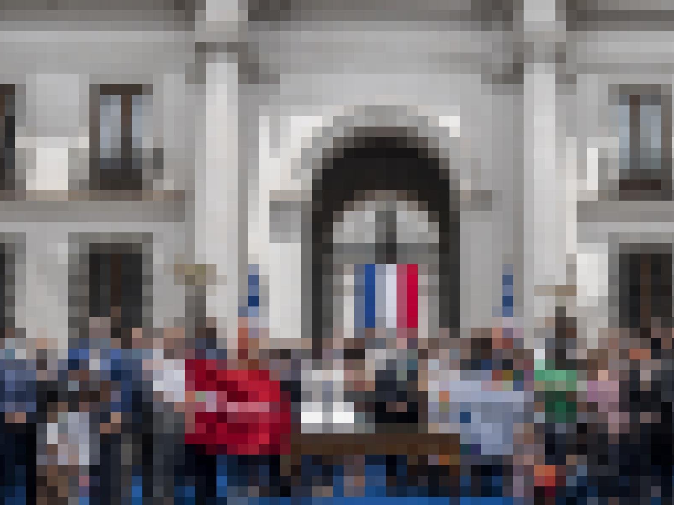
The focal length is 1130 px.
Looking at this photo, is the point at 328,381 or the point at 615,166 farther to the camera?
the point at 615,166

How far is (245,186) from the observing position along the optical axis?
1828 centimetres

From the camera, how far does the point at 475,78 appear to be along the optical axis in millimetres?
18551

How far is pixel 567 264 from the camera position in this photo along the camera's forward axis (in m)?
17.9

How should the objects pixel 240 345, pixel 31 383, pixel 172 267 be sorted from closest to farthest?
pixel 31 383 → pixel 240 345 → pixel 172 267

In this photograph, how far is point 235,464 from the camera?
1065cm

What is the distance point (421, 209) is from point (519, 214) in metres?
2.48

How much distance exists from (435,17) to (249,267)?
5108 millimetres

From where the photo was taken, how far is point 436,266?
19.7 metres

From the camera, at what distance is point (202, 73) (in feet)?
59.3

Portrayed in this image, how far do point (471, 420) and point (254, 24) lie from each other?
10057 millimetres

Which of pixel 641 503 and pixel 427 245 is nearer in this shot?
pixel 641 503

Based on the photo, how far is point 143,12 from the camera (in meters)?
18.7

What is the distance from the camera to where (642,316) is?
18.8 m

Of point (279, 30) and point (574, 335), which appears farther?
point (279, 30)

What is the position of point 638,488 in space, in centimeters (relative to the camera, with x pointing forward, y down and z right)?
(1007, 211, 269)

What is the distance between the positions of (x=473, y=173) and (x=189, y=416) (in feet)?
30.8

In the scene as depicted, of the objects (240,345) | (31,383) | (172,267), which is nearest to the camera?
(31,383)

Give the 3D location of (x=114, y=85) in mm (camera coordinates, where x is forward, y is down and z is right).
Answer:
(18886, -2799, -3719)

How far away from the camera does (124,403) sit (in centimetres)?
959

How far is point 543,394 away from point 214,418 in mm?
2975

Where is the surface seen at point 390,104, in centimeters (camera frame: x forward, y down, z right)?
(1851, -243, 88)

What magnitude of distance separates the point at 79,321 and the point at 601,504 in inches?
434
